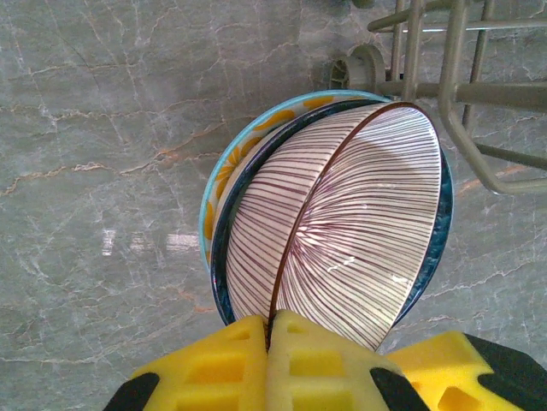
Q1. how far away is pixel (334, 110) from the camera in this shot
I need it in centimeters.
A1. Roughly 11.3 centimeters.

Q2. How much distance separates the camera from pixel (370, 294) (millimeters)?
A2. Its depth is about 160 millimeters.

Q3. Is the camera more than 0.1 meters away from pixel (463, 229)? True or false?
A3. True.

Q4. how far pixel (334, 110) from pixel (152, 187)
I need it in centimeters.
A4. Estimated: 11.6 centimeters.

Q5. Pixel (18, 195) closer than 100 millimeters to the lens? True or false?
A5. False.

